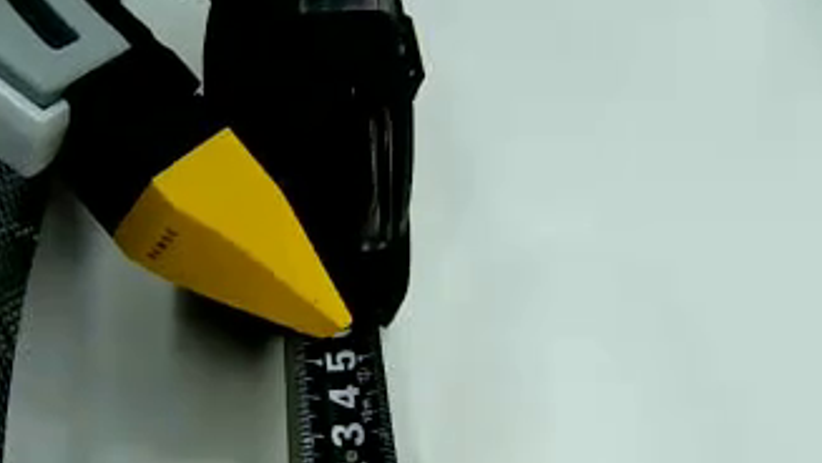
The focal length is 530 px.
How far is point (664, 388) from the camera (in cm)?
13.7
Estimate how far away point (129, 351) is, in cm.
14.7
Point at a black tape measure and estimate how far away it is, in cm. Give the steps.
Pixel: (345, 461)
Edges: (293, 454), (393, 441)
Apparent size = sqrt((393 - 293)^2 + (454 - 441)^2) = 101 px
Actual size: about 2.3 cm
Distance = focal length * actual size / apparent size = 530 * 2.3 / 101 = 12.1 cm
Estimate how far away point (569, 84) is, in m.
0.198
